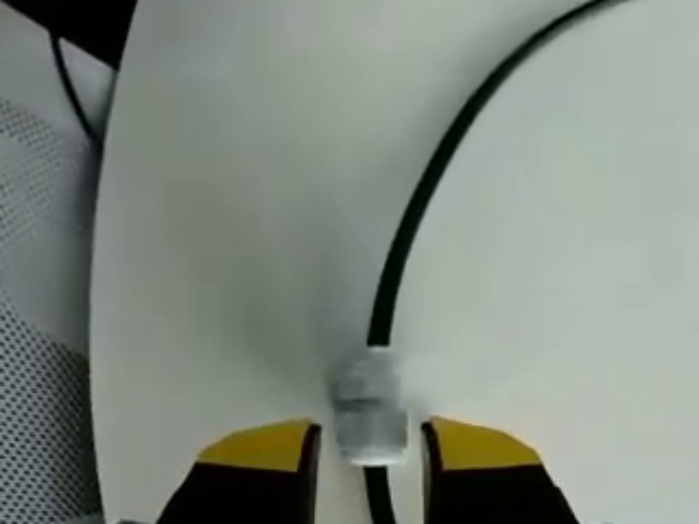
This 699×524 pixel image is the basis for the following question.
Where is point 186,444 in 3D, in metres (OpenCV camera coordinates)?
(-0.053, 0.062, 0.139)

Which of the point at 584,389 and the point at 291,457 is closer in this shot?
the point at 291,457

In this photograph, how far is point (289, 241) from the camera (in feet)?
0.518

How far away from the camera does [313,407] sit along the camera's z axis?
136mm

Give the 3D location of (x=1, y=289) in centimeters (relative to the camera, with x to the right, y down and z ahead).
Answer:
(-15.5, 1.8, 16.4)

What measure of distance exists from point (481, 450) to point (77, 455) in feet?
0.544

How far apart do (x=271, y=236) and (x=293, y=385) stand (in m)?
0.052

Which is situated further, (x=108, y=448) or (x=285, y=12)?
(x=285, y=12)

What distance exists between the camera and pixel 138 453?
0.459ft

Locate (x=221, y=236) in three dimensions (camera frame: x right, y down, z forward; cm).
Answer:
(-4.7, -0.9, 16.4)

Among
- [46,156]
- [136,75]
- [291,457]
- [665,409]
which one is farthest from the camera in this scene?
[136,75]

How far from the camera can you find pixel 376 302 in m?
0.138

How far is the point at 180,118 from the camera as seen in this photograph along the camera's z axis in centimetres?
19.2

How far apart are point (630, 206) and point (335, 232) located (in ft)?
0.336

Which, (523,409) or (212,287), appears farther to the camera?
(212,287)

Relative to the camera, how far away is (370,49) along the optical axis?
0.185 meters

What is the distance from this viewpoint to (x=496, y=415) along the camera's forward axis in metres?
0.124

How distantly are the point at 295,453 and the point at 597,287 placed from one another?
101 mm

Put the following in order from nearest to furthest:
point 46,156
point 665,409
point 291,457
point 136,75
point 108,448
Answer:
point 291,457
point 665,409
point 108,448
point 46,156
point 136,75

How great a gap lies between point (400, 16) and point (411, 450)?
179 millimetres

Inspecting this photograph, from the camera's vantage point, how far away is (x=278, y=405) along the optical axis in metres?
0.138

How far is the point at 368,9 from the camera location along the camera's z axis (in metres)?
0.195

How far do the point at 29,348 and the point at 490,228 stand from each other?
0.634 ft
